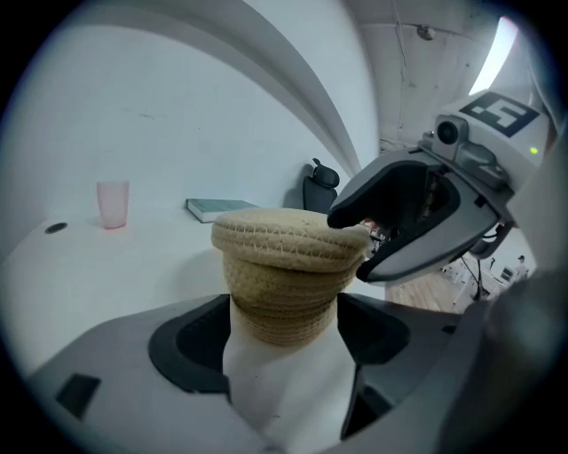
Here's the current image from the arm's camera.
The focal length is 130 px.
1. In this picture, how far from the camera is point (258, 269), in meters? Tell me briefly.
The camera is 0.072 m from point (258, 269).
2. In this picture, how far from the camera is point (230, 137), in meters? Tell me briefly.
The camera is 0.445 m from point (230, 137).
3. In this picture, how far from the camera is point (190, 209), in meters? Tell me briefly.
The camera is 0.380 m from point (190, 209).
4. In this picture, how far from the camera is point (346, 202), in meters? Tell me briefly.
The camera is 0.094 m from point (346, 202).
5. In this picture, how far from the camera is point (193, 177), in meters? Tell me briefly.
The camera is 0.398 m from point (193, 177).
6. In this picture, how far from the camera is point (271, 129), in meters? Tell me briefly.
The camera is 0.571 m from point (271, 129).
